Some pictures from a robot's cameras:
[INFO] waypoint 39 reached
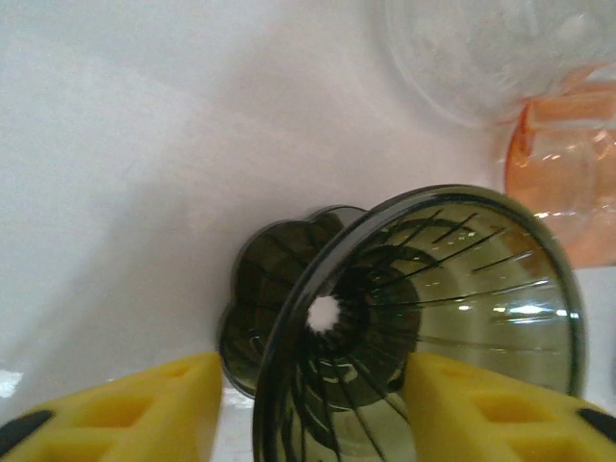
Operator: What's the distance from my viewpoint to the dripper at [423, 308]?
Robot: Approx. 5.8 inches.
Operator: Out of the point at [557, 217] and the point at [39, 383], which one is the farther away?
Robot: The point at [557, 217].
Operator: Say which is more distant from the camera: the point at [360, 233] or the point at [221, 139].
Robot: The point at [221, 139].
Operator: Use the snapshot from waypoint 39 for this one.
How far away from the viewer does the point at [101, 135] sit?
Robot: Approx. 5.3 inches.
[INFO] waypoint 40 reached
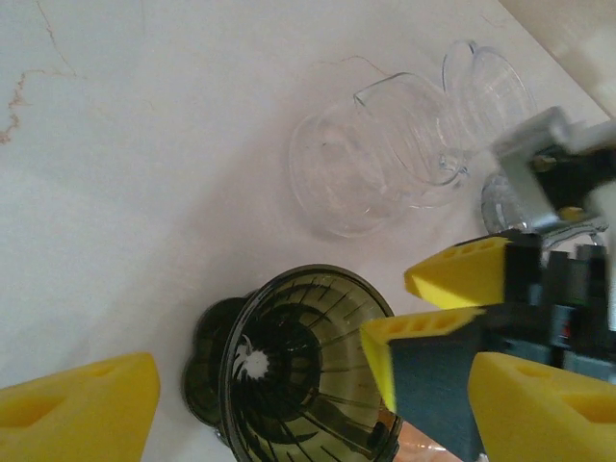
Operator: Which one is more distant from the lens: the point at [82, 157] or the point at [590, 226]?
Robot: The point at [82, 157].
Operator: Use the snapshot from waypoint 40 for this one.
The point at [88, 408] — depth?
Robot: Approx. 2.6 inches.
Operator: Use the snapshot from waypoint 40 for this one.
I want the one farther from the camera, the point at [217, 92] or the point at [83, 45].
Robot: The point at [217, 92].
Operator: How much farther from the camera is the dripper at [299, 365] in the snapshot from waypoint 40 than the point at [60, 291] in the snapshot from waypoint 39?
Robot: 4.3 inches.
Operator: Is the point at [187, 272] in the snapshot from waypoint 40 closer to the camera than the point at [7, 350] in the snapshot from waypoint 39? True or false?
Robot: False.
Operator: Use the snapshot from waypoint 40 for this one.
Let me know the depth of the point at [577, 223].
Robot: Approx. 5.2 inches.
